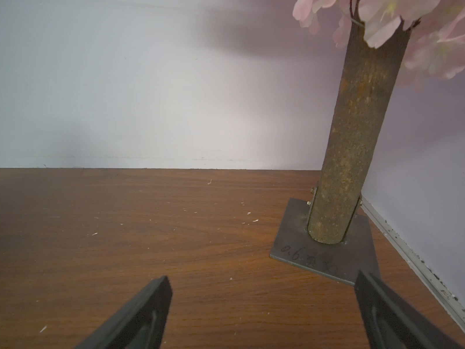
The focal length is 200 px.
Should the end effector go left or right so it's aligned with the dark square steel plate at column 316, row 254? Tell me briefly.
Answer:
Right.
How far away along the pointing direction is the dark square steel plate at column 316, row 254 from the gripper fingertips, in centimeters? Tell me briefly.
Answer:
About 15.0 centimetres.
